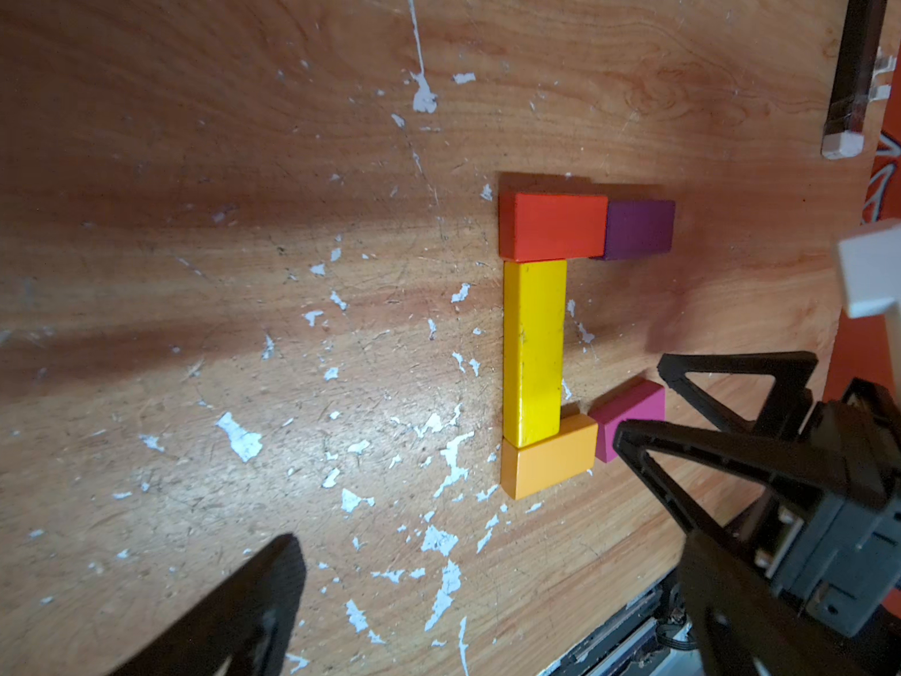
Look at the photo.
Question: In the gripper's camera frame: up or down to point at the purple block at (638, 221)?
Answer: up

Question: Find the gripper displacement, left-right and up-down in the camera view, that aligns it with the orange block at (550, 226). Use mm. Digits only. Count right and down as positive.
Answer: 29, -48

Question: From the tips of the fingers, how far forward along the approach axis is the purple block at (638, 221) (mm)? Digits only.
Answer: 156

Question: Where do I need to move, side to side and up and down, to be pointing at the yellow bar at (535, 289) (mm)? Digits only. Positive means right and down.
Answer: 23, -22

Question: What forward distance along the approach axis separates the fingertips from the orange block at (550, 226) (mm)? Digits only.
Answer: 122

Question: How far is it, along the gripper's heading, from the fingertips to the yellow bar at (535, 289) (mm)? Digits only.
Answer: 114

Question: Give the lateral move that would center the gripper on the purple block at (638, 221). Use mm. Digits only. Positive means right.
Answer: 83

